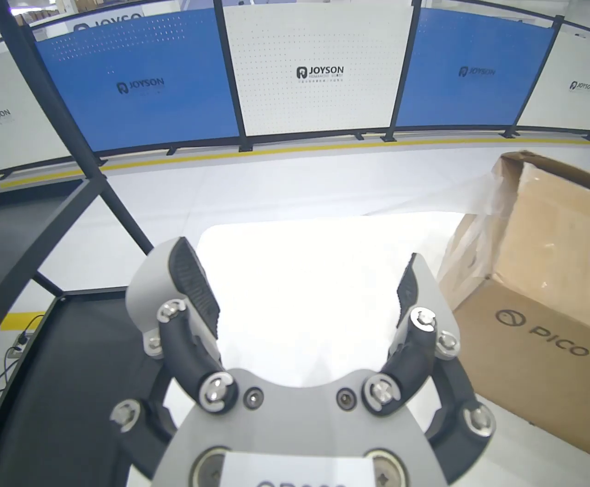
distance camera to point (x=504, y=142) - 86 in
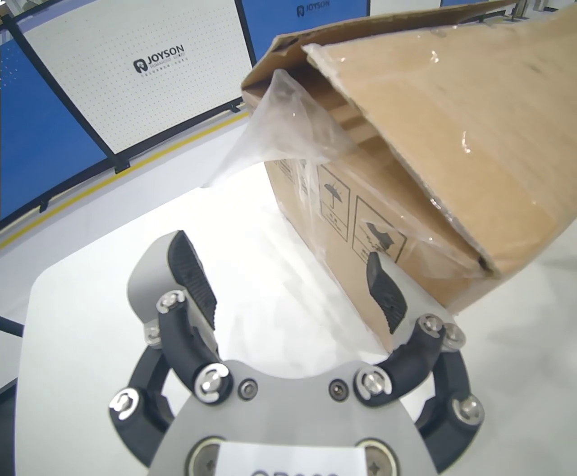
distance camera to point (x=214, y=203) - 14 in
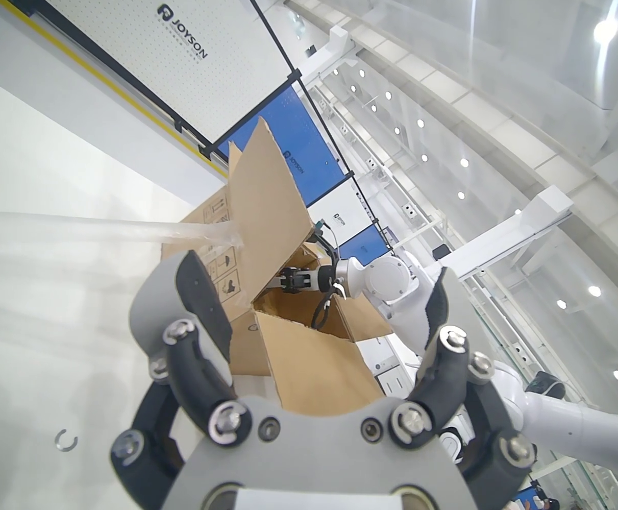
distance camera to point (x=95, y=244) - 13 in
